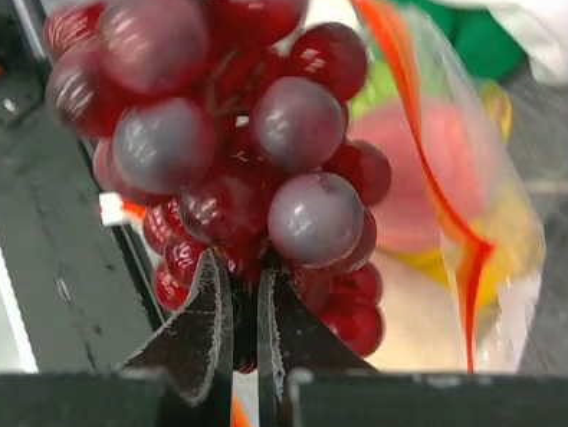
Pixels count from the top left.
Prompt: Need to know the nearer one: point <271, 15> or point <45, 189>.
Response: point <271, 15>

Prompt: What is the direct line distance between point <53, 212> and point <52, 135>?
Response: 2.9 inches

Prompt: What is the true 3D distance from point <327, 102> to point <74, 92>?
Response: 2.1 inches

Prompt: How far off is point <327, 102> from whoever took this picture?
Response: 4.7 inches

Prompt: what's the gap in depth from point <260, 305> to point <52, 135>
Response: 15.9 inches

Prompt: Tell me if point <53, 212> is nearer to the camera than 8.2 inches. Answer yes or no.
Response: no

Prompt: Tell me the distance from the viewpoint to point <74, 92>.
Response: 4.5 inches

